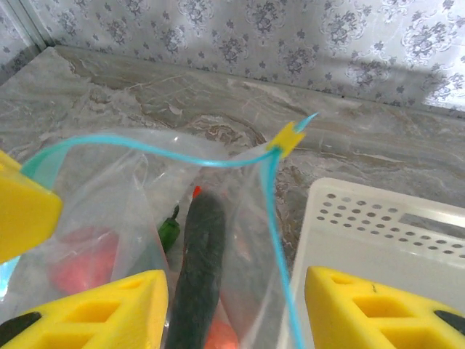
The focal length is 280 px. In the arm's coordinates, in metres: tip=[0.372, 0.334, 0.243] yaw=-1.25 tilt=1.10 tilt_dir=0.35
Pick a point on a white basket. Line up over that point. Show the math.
White basket: at (354, 234)
Where the gripper would land: below the image
Error right in the image ≈ 0.128 m
Error up in the image ≈ 0.116 m
Image right, in the arm's axes = (cos(yaw), sin(yaw)) = (cos(-1.25), sin(-1.25)) = (0.315, -0.949)
Image up, in the arm's axes = (-sin(yaw), cos(yaw)) = (0.949, 0.315)
Move = error right × image right + error up × image up = 0.128 × (0.315, -0.949) + 0.116 × (0.949, 0.315) = (0.150, -0.085) m
New position = tip + move = (0.372, 0.334) + (0.150, -0.085) = (0.522, 0.249) m
Length of the move = √(0.150² + (-0.085)²) = 0.172 m
Lined up before moving (within 0.02 m)? 0.172 ≥ 0.02, so no
